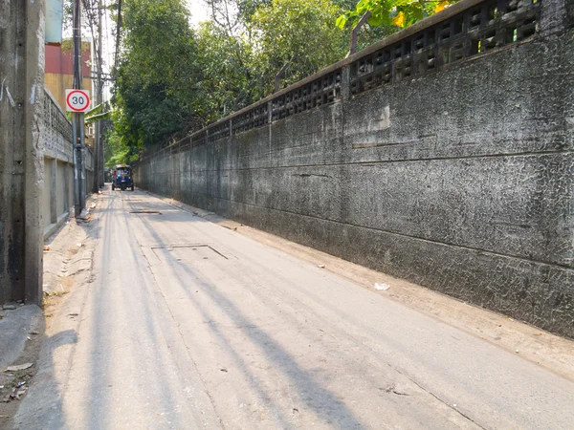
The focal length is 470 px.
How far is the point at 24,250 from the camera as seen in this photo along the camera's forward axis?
490 centimetres

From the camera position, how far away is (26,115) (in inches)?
189

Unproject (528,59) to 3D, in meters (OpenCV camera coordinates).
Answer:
(2.13, -1.37, 4.18)

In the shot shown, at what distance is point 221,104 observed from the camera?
19750mm

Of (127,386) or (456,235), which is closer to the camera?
(127,386)

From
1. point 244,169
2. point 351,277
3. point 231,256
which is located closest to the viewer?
point 351,277

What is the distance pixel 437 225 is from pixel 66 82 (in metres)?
44.6

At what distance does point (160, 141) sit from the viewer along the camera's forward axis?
30844mm

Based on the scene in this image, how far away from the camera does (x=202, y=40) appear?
1867 centimetres

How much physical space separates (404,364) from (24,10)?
4.90 metres

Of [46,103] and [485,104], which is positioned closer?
[485,104]

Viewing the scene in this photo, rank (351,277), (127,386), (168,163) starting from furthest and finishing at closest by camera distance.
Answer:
(168,163)
(351,277)
(127,386)

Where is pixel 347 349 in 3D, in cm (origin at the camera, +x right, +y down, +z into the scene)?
(50, 110, 389)

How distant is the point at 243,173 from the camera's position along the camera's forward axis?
42.8 ft

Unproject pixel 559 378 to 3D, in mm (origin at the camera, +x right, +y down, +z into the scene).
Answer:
(1917, 1156, 3336)

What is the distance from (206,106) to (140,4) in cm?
470

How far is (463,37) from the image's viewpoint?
497cm

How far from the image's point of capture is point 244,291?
18.9ft

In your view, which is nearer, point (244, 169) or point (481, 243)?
point (481, 243)

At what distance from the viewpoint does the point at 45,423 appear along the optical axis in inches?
108

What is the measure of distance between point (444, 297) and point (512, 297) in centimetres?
92

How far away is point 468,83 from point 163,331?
3.89m

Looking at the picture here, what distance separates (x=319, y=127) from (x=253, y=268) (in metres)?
2.88
